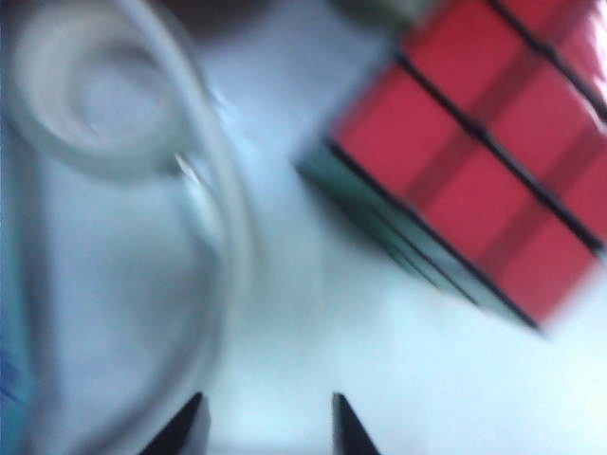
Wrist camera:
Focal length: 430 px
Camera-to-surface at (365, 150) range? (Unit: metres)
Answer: 0.069 meters
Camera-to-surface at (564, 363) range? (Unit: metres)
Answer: 0.141 meters
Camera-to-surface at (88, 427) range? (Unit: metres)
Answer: 0.124 meters
